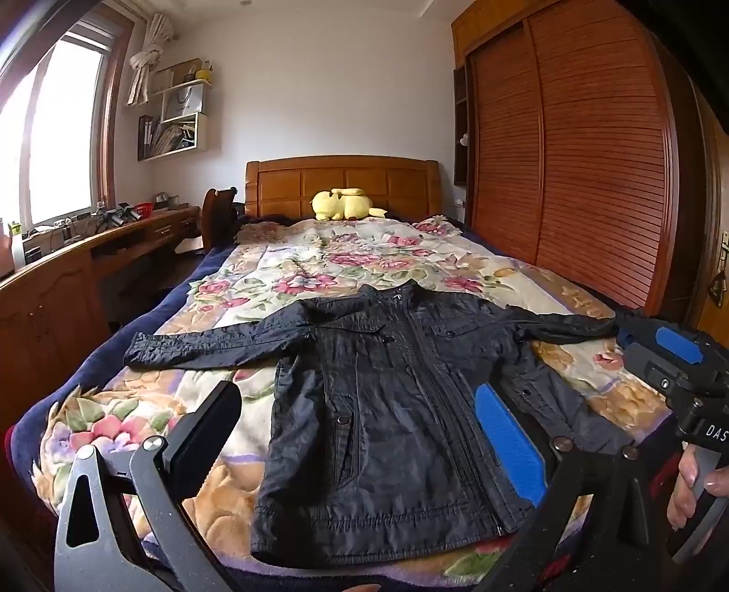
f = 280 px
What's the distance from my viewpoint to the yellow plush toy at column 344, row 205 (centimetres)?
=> 166.6 centimetres.
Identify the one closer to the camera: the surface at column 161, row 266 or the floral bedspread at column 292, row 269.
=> The floral bedspread at column 292, row 269.
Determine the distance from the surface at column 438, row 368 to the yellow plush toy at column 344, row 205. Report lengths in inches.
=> 55.5 inches.
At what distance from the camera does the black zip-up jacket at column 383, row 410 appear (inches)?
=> 14.8 inches.
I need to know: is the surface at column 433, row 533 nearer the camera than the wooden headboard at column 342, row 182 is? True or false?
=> True.
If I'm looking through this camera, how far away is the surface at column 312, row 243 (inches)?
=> 54.5 inches.
